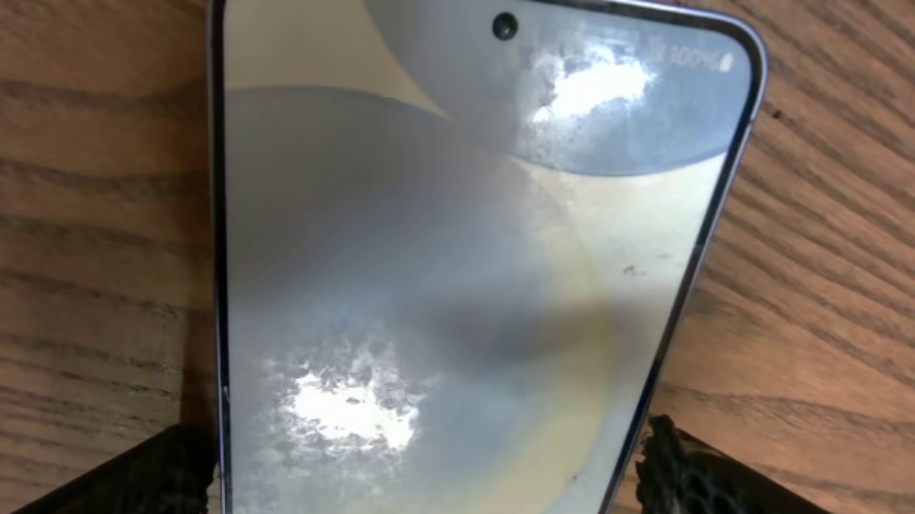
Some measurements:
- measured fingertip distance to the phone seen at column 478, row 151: 2.3 in
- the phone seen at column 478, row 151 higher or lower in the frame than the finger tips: higher
